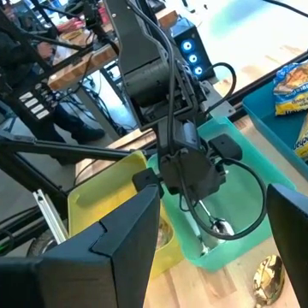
[request] Compute the distance along the gripper's forward axis from the finger tips to the teal bin at (250, 215).
A. 63 centimeters
B. 131 centimeters
C. 30 centimeters
[reply] C
[request] hmm, the teal bin at (250, 215)... left of my hand or right?
A. left
B. right
[reply] B
